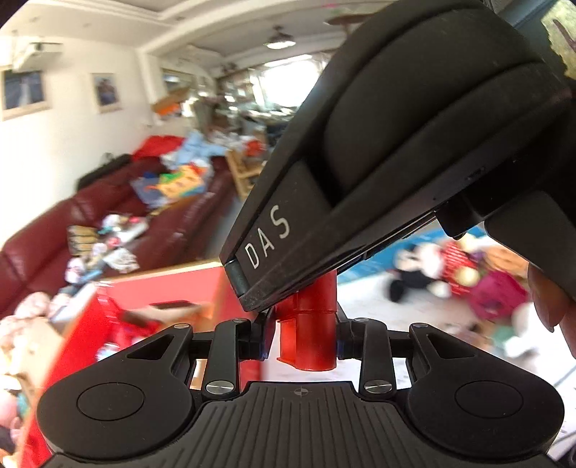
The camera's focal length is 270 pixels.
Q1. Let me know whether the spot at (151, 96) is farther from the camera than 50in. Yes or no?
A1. yes

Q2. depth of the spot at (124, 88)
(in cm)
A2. 206.0cm

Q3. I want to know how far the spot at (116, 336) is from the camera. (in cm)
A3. 37.3cm

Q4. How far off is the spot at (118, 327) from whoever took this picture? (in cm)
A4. 38.2cm

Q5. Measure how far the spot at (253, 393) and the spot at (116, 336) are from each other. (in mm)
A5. 455mm

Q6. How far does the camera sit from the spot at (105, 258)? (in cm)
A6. 112.1cm

